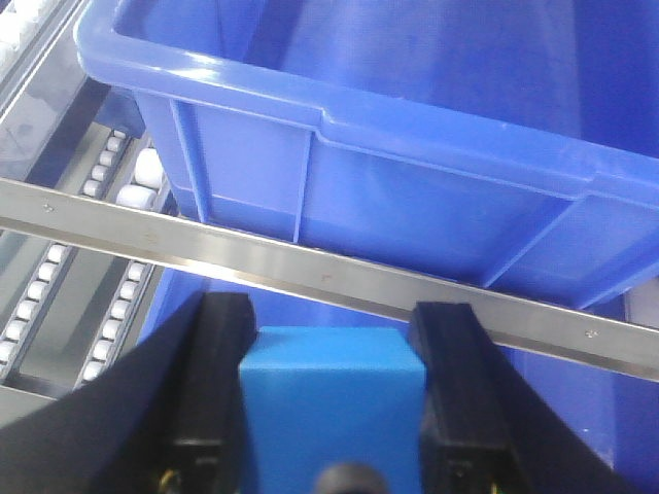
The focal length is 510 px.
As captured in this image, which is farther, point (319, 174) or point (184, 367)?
point (319, 174)

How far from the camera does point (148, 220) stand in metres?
0.360

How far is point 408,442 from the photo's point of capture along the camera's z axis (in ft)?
0.310

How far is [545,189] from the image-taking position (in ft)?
0.733

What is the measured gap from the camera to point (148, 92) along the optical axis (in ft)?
0.744

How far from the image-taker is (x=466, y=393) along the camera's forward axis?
85mm

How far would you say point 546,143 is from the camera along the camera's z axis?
0.221 metres

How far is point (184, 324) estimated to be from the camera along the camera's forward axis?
0.333ft

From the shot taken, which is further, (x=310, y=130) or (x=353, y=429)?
(x=310, y=130)

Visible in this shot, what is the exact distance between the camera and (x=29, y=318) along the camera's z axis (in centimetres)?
87.8

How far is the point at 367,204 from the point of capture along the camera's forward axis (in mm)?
294

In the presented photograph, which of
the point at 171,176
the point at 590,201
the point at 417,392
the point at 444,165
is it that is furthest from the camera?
the point at 171,176

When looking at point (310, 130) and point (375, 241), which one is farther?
point (375, 241)

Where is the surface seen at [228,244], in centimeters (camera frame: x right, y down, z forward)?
(-6.5, 1.5, 36.7)

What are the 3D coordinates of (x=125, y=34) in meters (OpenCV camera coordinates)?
(-0.088, -0.086, 0.234)

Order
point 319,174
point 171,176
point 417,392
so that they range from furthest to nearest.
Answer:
point 171,176 > point 319,174 > point 417,392

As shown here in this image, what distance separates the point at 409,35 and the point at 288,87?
0.313 metres

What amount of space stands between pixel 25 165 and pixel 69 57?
0.108 metres

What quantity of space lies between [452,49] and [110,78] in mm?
359

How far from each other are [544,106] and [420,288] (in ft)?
0.765

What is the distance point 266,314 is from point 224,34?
488mm

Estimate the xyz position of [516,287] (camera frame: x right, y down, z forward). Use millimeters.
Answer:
(135, 44, 349)

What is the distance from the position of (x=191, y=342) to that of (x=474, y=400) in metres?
0.053
